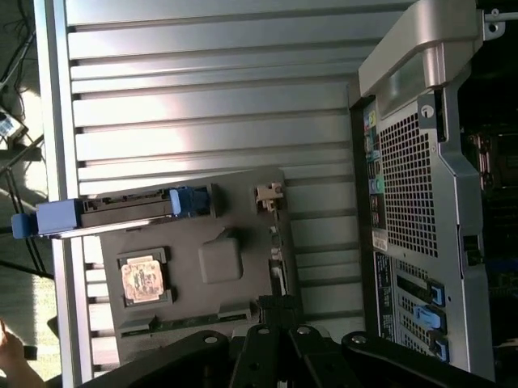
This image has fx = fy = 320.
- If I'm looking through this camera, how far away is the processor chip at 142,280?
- Around 13.7 inches.
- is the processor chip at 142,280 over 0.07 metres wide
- No.
